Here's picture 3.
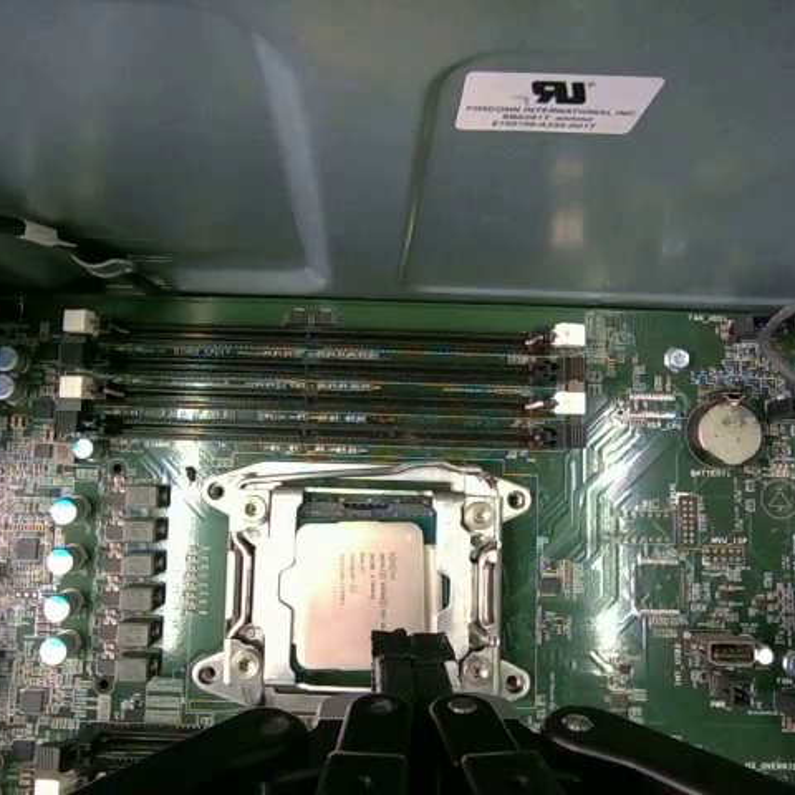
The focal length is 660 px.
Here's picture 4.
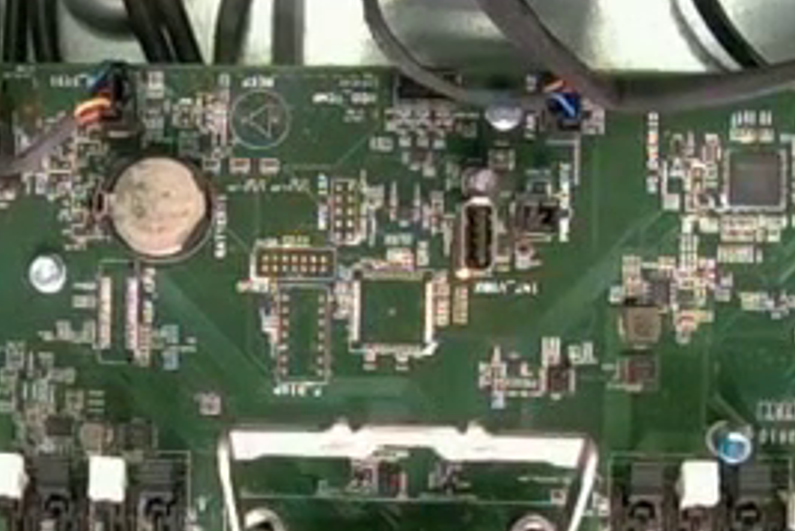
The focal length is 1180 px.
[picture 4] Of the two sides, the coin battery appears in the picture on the left.
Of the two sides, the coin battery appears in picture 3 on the right.
